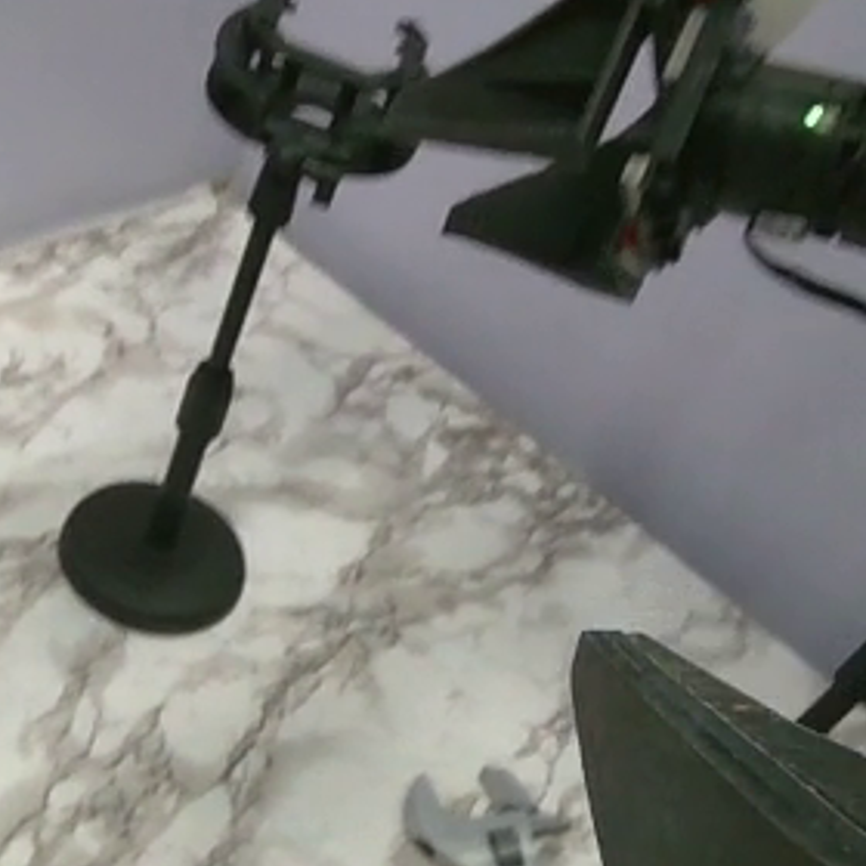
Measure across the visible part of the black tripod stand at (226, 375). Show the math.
Real span ≈ 31.3 cm
Edges: (147, 630), (326, 60)
Span in the image = √((326 − 147)² + (630 − 60)²) = 597 px
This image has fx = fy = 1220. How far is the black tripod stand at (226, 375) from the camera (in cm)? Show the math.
Distance from the camera = focal length × real span / span in the image = 1220 × 31.3 / 597 = 64.0 cm
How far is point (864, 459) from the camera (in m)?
0.803
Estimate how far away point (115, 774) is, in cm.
60.7
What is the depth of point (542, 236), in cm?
50.6
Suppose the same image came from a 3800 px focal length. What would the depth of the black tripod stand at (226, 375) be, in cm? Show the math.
Distance from the camera = focal length × real span / span in the image = 3800 × 31.3 / 597 = 199.2 cm
